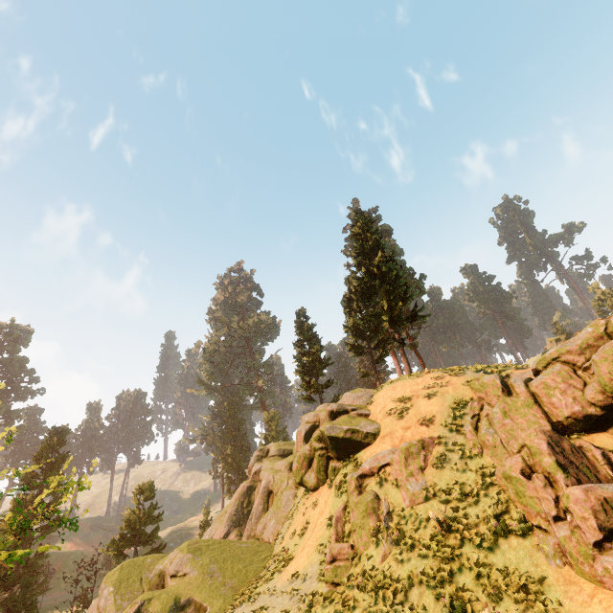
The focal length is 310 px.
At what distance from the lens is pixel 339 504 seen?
14.3 metres

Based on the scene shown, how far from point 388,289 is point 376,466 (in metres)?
13.2

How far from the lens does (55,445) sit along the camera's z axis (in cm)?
4500

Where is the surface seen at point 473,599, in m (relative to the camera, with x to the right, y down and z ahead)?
(4.30, 7.53, 7.89)

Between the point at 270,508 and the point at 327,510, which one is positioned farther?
the point at 270,508

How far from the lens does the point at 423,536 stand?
10.1 m

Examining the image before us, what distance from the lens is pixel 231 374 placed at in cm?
7775

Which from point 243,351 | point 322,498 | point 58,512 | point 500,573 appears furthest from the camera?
point 243,351

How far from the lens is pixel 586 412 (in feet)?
33.0

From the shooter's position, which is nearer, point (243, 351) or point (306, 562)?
point (306, 562)

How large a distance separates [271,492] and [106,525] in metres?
80.5

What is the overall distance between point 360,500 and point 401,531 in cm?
232

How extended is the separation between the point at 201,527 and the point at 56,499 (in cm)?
2042

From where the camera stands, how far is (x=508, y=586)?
7.66 meters

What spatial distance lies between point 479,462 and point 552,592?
4.36 meters

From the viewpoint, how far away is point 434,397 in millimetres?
15070

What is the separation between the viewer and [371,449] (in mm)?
14984

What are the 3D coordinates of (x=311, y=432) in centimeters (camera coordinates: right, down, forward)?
(40, 960, 2336)

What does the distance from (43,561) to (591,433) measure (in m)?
77.4

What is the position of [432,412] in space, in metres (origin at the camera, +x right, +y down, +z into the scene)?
(5.87, 4.93, 14.28)

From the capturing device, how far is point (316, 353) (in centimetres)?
3850

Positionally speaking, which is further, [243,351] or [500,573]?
[243,351]

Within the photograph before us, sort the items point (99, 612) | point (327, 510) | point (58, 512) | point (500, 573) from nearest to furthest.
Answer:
point (58, 512) → point (500, 573) → point (327, 510) → point (99, 612)
